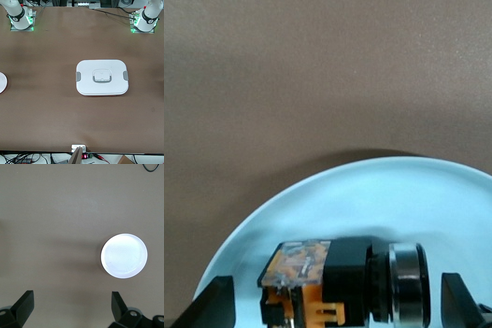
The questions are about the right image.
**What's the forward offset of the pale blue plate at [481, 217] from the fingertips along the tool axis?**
1.6 centimeters.

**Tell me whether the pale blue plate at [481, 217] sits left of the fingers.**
nope

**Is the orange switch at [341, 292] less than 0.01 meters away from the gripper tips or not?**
nope

